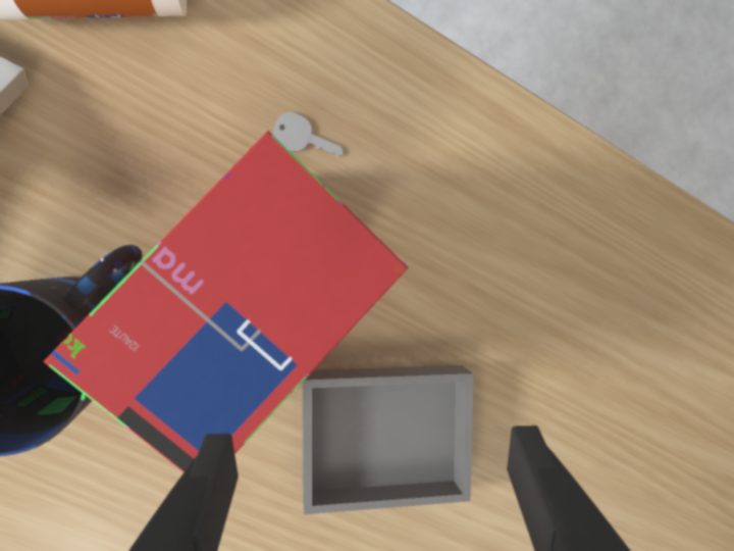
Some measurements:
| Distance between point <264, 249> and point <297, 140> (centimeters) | 18 |
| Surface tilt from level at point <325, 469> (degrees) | 0 |
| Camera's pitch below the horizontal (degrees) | 80 |
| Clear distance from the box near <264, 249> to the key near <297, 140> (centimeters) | 2 |
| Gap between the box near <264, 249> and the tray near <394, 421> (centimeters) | 3 |
